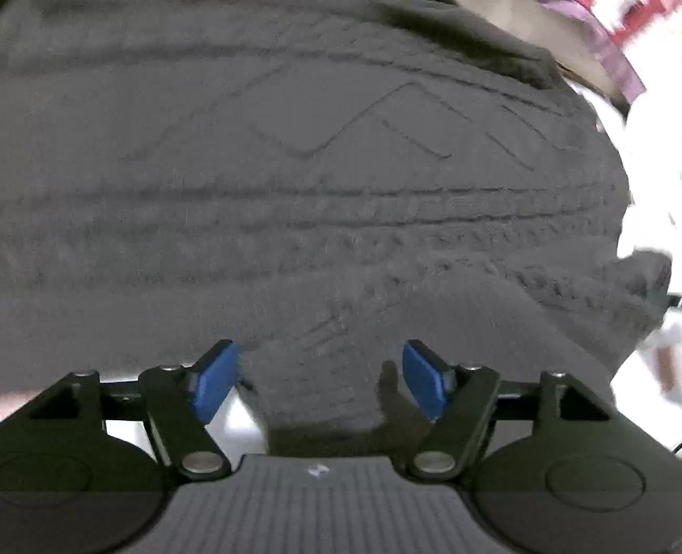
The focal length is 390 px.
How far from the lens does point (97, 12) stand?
21.6 cm

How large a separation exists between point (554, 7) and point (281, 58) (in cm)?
41.6

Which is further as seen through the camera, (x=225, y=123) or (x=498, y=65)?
(x=498, y=65)

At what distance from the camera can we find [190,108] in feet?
0.695

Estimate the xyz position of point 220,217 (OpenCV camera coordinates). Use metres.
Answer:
(-0.062, -0.031, 0.197)

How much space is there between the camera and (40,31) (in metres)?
0.191

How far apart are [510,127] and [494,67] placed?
0.080m

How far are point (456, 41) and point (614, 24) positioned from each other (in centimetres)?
27.0

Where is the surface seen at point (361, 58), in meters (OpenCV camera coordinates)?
(0.019, -0.177, 0.286)

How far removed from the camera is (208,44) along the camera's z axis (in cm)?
23.7

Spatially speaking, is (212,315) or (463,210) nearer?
(212,315)

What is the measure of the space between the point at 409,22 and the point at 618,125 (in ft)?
1.440

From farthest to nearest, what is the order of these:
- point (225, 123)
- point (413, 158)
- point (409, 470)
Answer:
1. point (413, 158)
2. point (225, 123)
3. point (409, 470)

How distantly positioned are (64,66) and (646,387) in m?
0.570

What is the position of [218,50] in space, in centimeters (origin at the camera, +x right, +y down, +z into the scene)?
(-8.5, -16.1, 23.9)

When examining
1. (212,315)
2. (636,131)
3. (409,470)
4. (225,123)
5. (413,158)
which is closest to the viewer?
(409,470)

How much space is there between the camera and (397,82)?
0.291 metres

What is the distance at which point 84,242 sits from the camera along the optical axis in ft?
0.535

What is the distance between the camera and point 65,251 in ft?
0.519

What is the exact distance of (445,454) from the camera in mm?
65

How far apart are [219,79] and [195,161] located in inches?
2.88

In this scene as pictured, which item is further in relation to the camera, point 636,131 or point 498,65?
point 636,131

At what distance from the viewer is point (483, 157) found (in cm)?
29.4
